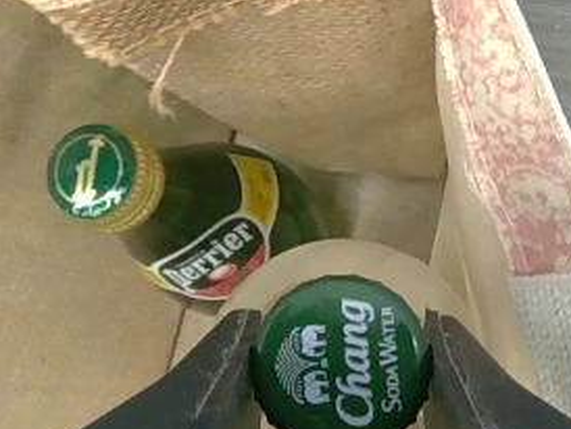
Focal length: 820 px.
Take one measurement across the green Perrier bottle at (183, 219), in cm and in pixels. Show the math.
Real size ≈ 5.0 cm
Opposite edges: (172, 293), (195, 145)
Apparent size = √((195 − 172)² + (293 − 145)²) = 150 px
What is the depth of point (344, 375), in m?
0.121
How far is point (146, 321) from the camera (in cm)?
36.0
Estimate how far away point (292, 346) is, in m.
0.123
